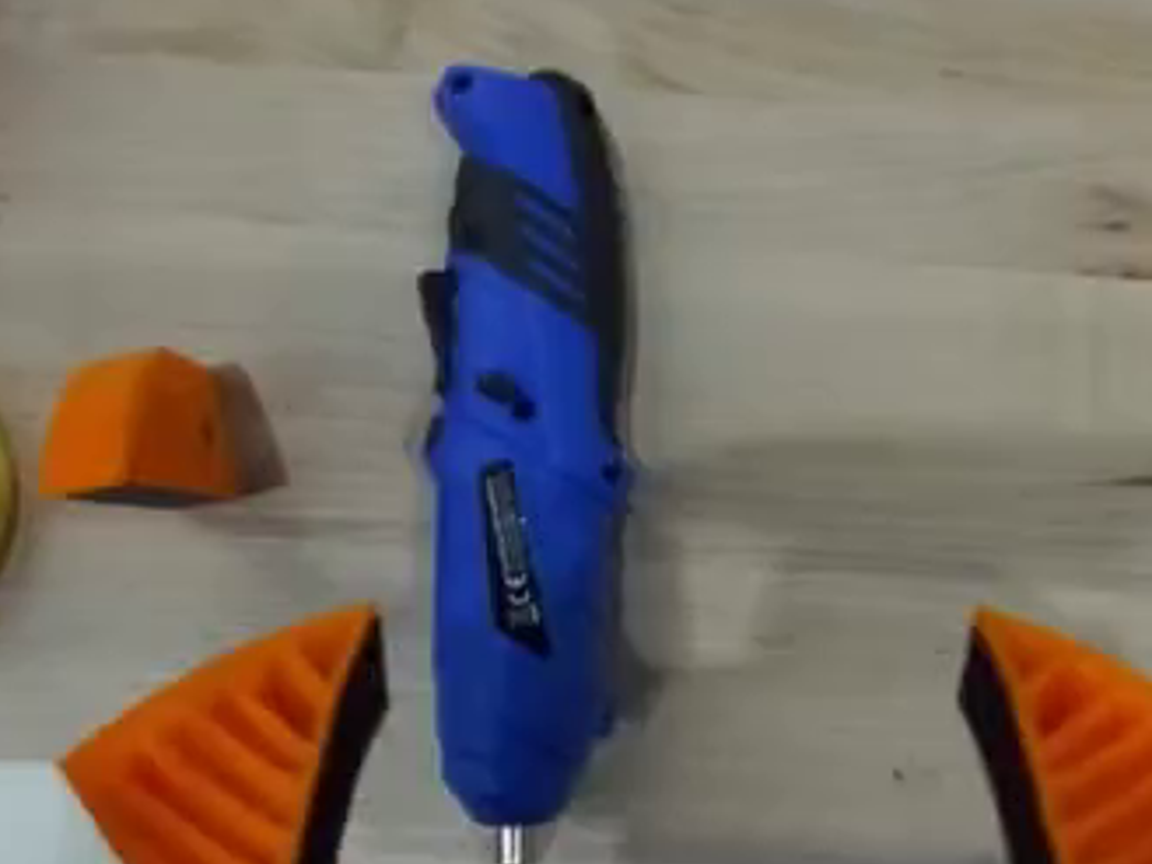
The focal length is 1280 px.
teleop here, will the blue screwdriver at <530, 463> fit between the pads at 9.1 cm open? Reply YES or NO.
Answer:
YES
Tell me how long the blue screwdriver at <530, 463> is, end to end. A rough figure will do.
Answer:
20 cm
